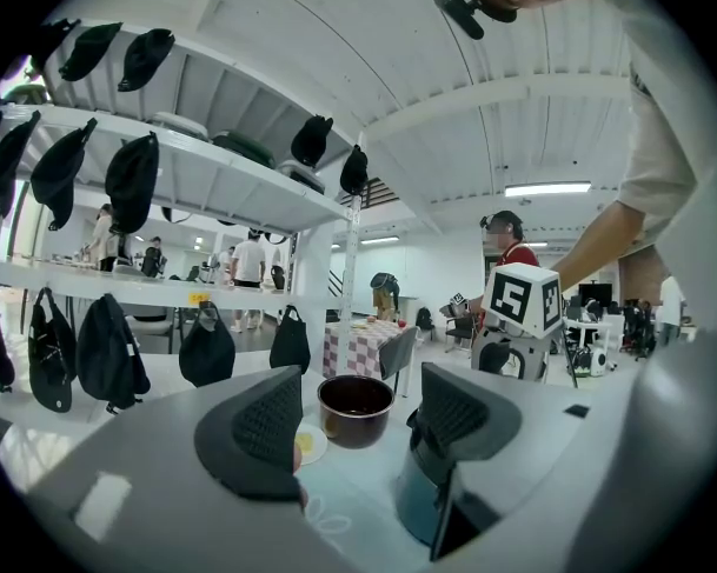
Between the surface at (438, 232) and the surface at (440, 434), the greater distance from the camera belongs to the surface at (438, 232).
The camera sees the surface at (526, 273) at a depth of 0.5 feet.
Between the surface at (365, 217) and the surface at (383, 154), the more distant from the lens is the surface at (365, 217).
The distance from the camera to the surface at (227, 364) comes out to 1.3 feet.
